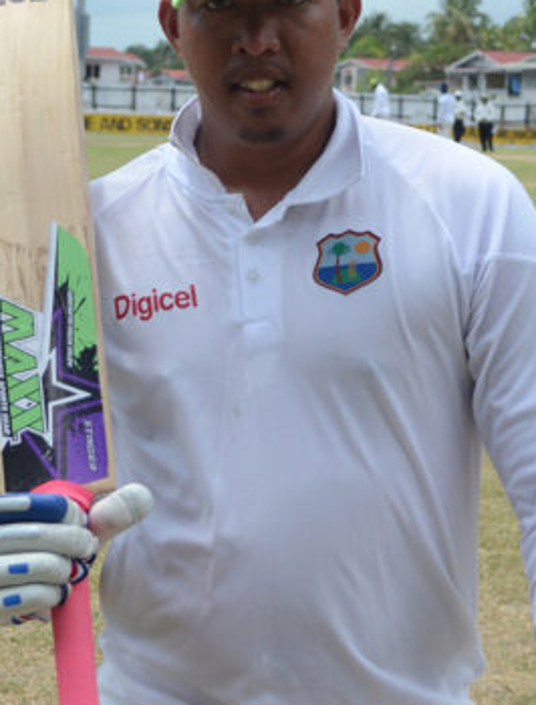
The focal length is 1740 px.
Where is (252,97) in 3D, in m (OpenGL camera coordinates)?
(-0.02, 0.36, -2.50)

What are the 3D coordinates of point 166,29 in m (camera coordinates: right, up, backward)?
(-0.16, 0.50, -2.72)

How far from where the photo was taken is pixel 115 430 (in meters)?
2.65

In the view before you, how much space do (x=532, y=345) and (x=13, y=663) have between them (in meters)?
3.56

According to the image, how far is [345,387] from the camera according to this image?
2406 mm

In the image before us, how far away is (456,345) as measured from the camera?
8.02 ft

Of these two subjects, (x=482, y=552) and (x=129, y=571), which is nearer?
(x=129, y=571)

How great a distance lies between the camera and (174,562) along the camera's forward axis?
8.14 ft

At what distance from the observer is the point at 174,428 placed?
2506 millimetres

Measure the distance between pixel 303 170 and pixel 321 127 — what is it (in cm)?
7

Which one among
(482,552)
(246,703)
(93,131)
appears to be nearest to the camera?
(246,703)

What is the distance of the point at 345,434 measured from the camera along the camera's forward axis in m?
2.41

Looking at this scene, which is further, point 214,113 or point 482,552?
point 482,552

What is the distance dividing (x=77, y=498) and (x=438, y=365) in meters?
0.53

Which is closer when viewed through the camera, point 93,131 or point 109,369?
point 109,369

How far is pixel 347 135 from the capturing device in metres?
2.55

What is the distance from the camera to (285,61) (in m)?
2.48

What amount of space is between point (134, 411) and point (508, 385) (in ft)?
1.84

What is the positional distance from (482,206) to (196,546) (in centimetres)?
63

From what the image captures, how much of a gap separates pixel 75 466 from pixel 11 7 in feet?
2.62

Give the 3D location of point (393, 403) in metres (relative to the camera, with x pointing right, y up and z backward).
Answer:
(0.17, -0.07, -2.41)

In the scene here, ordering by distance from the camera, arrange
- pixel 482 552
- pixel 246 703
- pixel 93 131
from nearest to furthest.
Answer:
pixel 246 703 < pixel 482 552 < pixel 93 131

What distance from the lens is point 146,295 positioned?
254 cm
